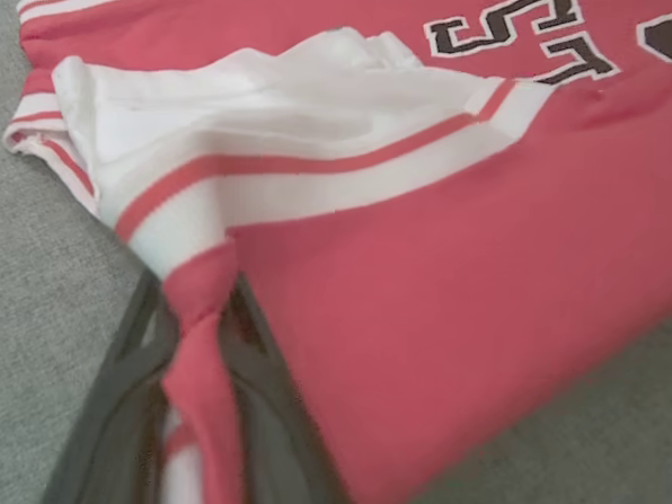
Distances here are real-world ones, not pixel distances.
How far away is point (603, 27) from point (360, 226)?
0.480 ft

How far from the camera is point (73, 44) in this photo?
0.185 metres

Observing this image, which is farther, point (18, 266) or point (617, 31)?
point (617, 31)

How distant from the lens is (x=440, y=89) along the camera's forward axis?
181 mm

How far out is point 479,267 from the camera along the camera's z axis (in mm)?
142

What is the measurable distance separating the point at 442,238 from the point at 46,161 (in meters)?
0.118

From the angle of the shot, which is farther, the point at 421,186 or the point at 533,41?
the point at 533,41

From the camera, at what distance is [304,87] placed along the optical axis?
171mm

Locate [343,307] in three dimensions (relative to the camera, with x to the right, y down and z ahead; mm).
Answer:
(1, 12, 129)

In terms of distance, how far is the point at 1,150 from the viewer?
0.518 feet

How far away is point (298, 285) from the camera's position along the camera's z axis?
127mm

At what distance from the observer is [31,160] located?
15.7 centimetres

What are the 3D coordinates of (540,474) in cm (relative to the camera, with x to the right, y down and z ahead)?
(4.4, 4.9, 13.8)

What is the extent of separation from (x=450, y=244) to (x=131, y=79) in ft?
0.363

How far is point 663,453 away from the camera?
14.7 cm

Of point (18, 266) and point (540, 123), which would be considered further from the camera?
point (540, 123)

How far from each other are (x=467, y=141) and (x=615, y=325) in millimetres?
58
